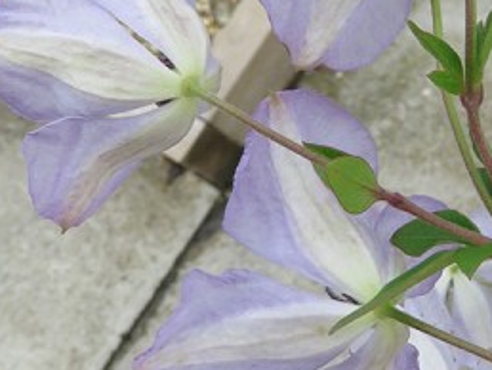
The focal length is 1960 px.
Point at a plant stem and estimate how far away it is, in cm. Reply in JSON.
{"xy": [325, 161], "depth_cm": 39.9}
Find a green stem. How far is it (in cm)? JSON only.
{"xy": [475, 79], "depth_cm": 39.8}
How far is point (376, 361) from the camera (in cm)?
40.5
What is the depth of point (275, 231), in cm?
41.7
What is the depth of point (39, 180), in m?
0.41
